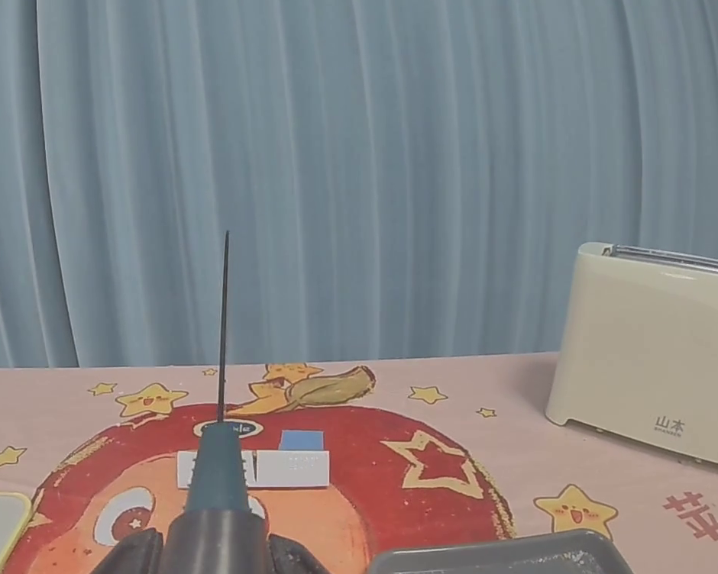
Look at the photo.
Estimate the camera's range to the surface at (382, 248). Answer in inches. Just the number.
39.2
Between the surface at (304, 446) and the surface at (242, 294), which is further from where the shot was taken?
surface at (242, 294)
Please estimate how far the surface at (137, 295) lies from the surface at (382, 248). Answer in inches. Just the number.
24.7
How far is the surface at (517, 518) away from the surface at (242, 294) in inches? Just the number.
33.2
